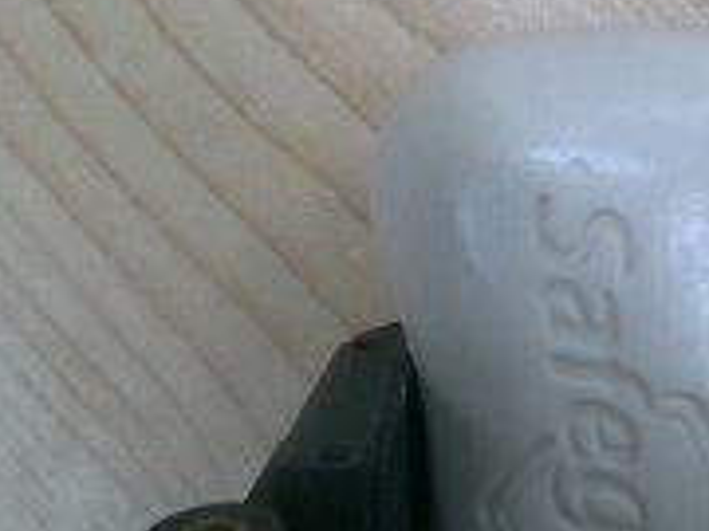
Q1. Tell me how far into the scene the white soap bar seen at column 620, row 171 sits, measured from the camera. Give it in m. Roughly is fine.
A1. about 0.06 m

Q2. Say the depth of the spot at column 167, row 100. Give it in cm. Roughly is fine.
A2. about 12 cm

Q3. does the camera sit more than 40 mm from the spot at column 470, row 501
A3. yes

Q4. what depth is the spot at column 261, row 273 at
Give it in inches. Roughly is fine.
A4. about 4 in

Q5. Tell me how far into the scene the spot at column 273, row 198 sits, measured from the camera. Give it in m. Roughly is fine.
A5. about 0.11 m

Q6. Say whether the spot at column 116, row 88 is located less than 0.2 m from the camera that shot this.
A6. yes

